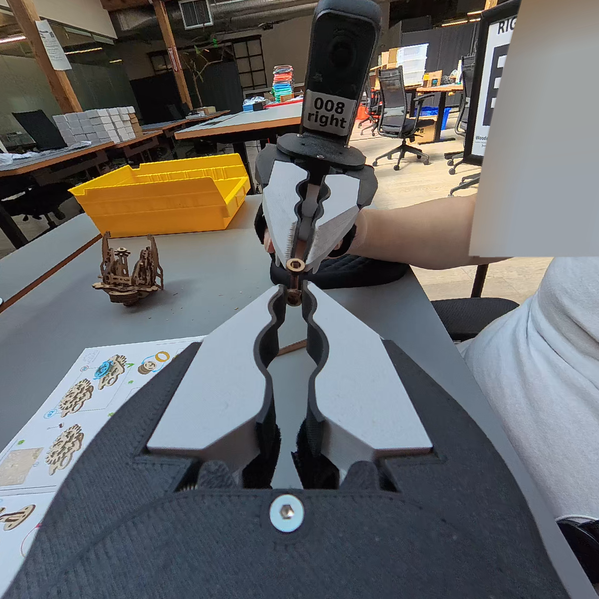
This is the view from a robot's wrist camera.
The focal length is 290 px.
* **camera range to point (112,150):** 2.79 m
* **range to point (255,210):** 0.66 m
* **point (276,115) range from camera:** 1.82 m
* **farther from camera (point (318,426) vs point (40,84)):** point (40,84)
* **point (129,266) z distance from camera:** 0.49 m
* **point (426,171) camera depth:** 3.49 m
* **point (276,115) to point (129,266) dist:** 1.71 m
